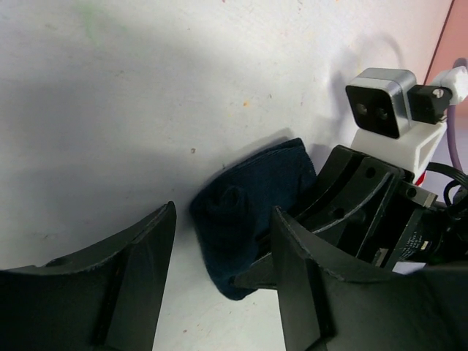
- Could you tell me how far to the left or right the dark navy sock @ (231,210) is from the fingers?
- 0.005 metres to the right
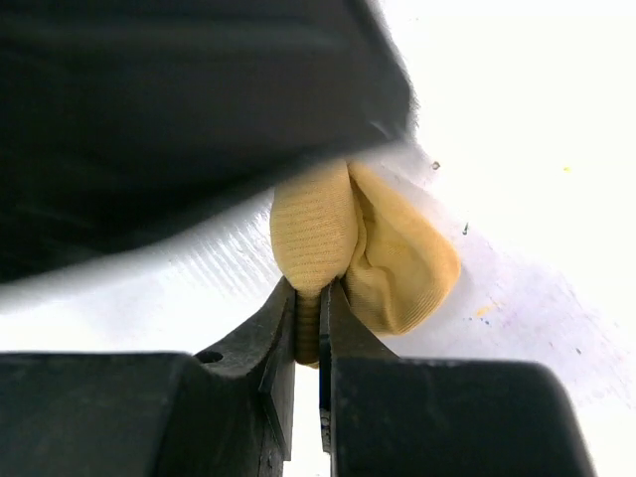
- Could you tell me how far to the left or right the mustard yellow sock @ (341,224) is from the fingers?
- 0.010 metres to the right
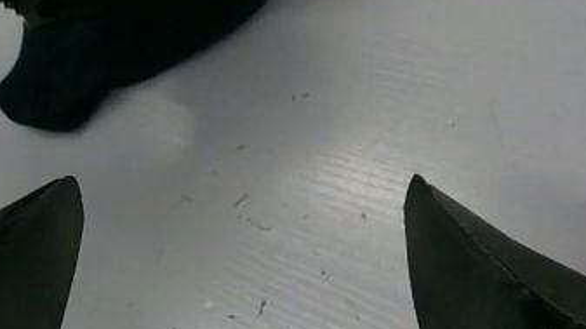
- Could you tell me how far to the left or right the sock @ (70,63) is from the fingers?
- 0.107 metres to the left
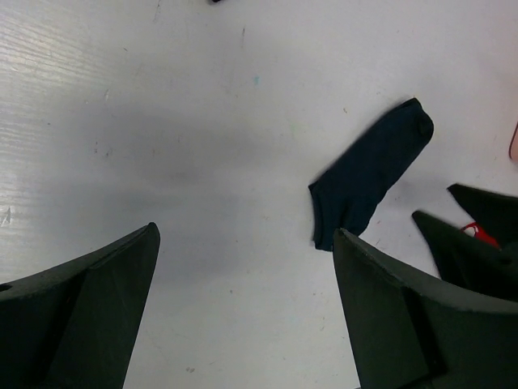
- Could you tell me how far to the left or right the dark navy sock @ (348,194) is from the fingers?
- 0.097 metres to the right
